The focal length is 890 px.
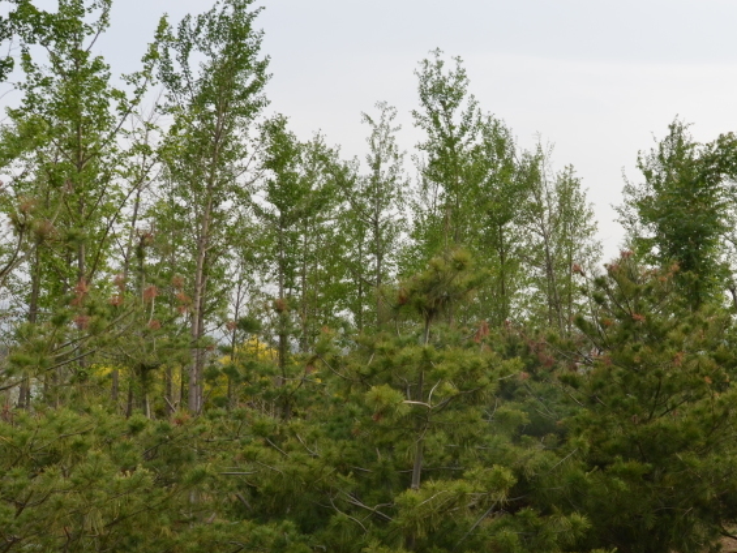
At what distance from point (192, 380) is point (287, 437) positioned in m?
8.70

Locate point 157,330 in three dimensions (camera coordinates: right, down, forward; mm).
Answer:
(-2774, 728, 12196)

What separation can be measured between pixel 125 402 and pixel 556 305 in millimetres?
17439

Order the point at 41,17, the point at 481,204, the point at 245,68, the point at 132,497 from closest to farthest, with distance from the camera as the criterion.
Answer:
the point at 132,497 < the point at 41,17 < the point at 245,68 < the point at 481,204

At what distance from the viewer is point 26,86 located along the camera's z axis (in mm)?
16510

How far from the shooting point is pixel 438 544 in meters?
10.0

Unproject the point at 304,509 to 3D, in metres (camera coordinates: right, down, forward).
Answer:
(-0.75, 2.78, 10.69)

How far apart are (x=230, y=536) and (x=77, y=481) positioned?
3.15m

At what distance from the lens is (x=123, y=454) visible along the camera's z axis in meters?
7.73

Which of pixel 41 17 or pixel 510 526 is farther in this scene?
pixel 41 17

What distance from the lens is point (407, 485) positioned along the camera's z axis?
1052cm

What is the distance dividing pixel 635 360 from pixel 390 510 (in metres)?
4.07

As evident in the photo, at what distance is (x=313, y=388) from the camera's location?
497 inches

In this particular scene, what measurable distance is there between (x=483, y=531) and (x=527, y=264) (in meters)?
21.2

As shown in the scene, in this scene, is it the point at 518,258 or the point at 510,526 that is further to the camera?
the point at 518,258

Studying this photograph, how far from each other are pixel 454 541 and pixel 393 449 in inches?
53.8

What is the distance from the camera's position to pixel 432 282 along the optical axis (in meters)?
9.95

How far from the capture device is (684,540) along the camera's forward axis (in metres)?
11.8

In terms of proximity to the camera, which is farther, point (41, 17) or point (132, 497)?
point (41, 17)

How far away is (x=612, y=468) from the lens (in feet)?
37.7

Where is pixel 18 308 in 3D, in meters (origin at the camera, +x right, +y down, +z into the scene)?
(-8.05, 0.77, 21.75)

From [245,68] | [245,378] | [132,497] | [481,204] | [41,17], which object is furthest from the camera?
[481,204]

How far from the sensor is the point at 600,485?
444 inches
